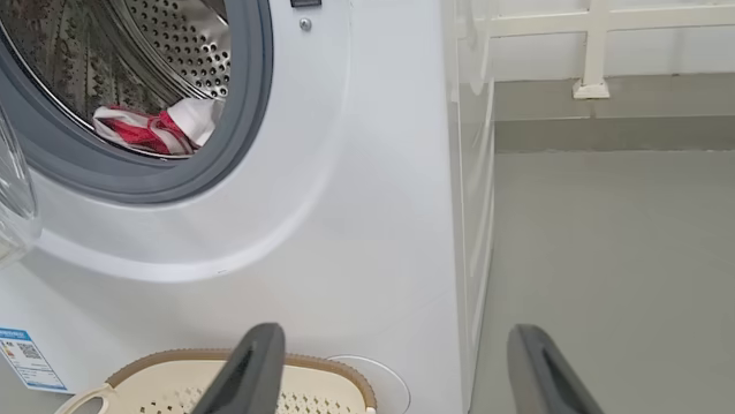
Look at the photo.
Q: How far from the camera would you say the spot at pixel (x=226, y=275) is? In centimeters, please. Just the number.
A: 55.3
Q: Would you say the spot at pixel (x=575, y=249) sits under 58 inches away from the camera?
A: yes
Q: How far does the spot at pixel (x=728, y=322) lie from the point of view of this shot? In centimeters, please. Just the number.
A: 70.4
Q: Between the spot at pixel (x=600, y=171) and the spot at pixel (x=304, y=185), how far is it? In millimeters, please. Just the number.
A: 778
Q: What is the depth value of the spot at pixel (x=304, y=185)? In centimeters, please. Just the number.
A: 49.4
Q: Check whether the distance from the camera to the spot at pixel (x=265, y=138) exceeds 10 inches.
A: yes
